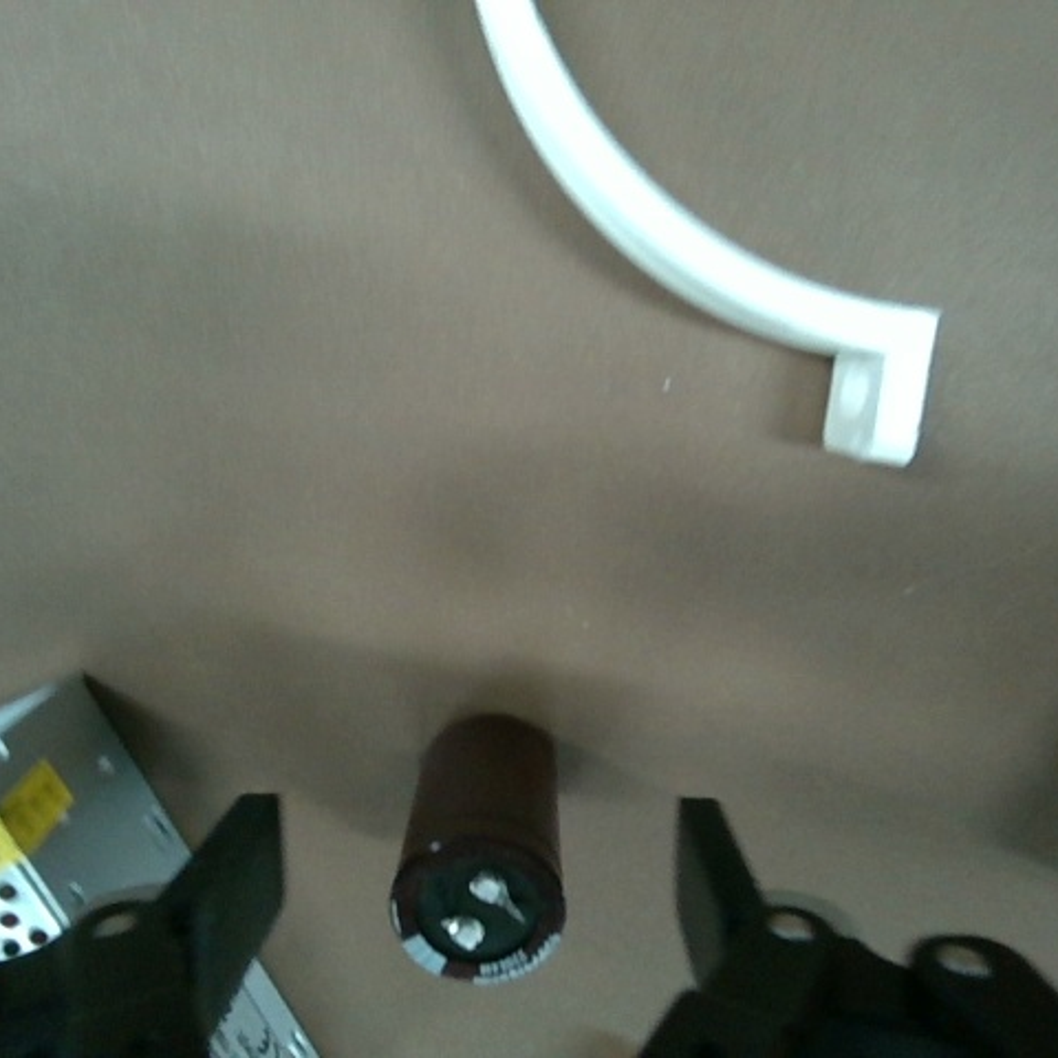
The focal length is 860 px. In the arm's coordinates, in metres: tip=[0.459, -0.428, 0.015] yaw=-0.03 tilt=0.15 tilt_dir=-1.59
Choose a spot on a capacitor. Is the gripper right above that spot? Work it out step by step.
Capacitor: pixel (477, 887)
Going straight down, the gripper lands at: (478, 861)
Error right in the picture ≈ 0.002 m
Error up in the picture ≈ 0.012 m, after correcting for the viewing angle (in raw pixels, the point is below the landing spot)
Picture right, in the arm's axes = (cos(yaw), sin(yaw)) = (cos(-0.03), sin(-0.03)) = (1.000, -0.030)
Picture up, in the arm's axes = (-sin(yaw), cos(yaw)) = (0.030, 1.000)
Move = error right · picture right + error up · picture up = 0.002 · (1.000, -0.030) + 0.012 · (0.030, 1.000) = (0.002, 0.012) m
Target = tip + move = (0.459, -0.428) + (0.002, 0.012) = (0.461, -0.416) m
Distance to move = √(0.002² + 0.012²) = 0.012 m
Lined up (within 0.02 m)? 0.012 < 0.02, so yes
